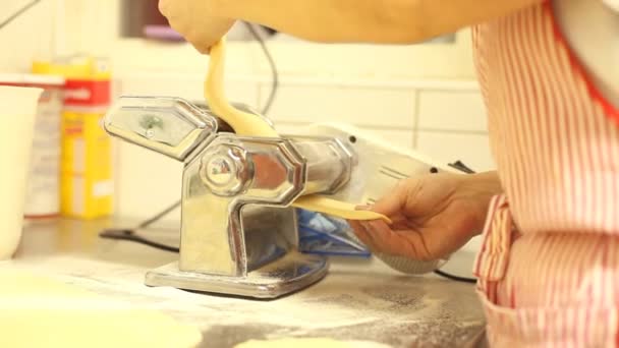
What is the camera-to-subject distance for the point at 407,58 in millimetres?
1007

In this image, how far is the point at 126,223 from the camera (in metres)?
1.04

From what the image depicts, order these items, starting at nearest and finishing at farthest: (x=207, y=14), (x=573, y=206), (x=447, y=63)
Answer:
(x=573, y=206) < (x=207, y=14) < (x=447, y=63)

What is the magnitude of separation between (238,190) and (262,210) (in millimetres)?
87

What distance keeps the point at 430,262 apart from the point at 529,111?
327mm

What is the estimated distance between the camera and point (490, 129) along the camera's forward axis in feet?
1.56

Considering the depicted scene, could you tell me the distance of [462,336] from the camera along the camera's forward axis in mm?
554

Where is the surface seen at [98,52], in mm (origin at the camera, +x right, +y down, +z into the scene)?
(-335, -193, 1153)

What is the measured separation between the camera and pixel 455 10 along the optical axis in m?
0.39

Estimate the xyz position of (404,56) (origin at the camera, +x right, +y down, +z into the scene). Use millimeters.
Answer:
(132, -163, 1008)

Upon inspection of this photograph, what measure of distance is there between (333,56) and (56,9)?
0.45 m

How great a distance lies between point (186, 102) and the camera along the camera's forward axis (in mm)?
656

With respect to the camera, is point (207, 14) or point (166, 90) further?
point (166, 90)

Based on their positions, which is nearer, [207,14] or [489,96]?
[489,96]

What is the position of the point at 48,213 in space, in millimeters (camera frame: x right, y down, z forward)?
(-370, 56, 1032)

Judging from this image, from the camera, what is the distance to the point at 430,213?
0.72 meters

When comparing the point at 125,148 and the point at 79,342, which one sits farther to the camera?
the point at 125,148

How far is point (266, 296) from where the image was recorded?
24.7 inches

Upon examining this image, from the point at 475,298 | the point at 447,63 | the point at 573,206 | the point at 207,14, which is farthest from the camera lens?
the point at 447,63

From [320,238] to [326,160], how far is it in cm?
12

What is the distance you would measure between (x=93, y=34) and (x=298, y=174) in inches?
26.6

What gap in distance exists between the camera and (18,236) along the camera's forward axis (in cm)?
76

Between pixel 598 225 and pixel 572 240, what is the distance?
0.03 metres
